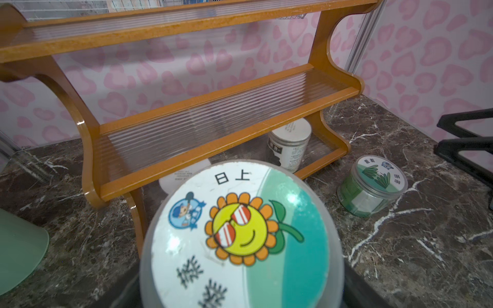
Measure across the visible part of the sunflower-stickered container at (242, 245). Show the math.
Actual size ≈ 7.9 cm
Opposite edges: (147, 234), (337, 234)
Size in pixels = 337 − 147 = 190 px
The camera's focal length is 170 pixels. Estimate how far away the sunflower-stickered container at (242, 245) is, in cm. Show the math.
Depth = focal length × actual size / size in pixels = 170 × 7.9 / 190 = 7.1 cm
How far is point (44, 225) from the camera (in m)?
0.339
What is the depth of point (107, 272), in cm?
28.7
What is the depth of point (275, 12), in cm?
21.2
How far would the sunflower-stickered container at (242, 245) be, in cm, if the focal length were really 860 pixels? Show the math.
Depth = focal length × actual size / size in pixels = 860 × 7.9 / 190 = 35.8 cm
